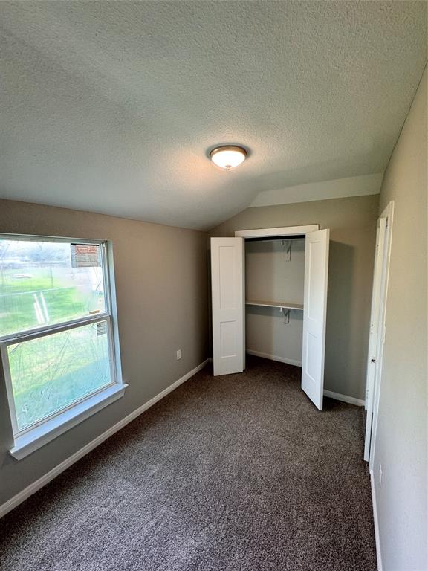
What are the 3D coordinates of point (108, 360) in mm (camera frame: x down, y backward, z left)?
(764, -2432, 1084)

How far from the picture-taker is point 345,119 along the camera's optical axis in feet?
4.35

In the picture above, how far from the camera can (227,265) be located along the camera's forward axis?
329 centimetres

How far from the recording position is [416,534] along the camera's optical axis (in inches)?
30.5

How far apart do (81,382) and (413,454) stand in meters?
2.40

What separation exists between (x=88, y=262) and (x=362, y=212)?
2.87 m

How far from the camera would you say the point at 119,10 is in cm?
73

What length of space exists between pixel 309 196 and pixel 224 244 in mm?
1176

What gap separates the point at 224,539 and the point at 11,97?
8.28 feet

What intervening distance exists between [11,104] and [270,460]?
2799mm

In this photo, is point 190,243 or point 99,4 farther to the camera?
point 190,243

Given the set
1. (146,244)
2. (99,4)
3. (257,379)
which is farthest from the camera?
(257,379)

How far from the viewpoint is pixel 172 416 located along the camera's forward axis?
2.59 metres

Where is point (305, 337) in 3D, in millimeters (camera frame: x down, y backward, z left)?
(639, -2939, -1126)

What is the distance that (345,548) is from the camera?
1.38m

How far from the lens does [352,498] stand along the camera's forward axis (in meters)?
1.67

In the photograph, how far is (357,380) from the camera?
2762 millimetres

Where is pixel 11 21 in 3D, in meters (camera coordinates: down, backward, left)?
(-0.82, -0.74, 0.63)

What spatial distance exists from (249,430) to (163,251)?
2162 mm

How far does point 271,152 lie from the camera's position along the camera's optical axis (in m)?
1.73

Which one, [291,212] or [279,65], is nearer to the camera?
[279,65]

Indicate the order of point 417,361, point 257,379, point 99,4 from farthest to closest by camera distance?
1. point 257,379
2. point 417,361
3. point 99,4

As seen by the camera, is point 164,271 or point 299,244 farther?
point 299,244
